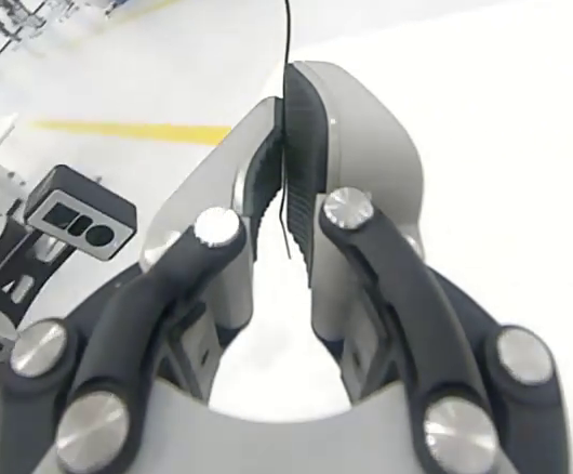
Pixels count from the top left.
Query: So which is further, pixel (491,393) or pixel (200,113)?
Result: pixel (200,113)
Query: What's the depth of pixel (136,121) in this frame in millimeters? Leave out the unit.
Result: 2970
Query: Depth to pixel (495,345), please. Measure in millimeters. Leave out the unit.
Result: 75
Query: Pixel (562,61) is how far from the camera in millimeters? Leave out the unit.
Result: 398
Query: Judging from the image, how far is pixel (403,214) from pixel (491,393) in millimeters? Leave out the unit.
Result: 36
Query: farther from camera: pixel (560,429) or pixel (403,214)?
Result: pixel (403,214)
